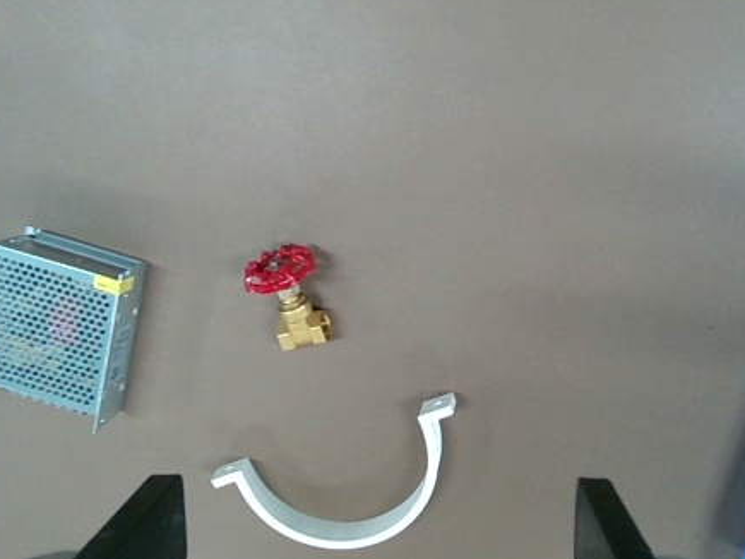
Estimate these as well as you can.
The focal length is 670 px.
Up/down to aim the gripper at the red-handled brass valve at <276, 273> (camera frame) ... up
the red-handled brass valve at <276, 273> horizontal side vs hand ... left
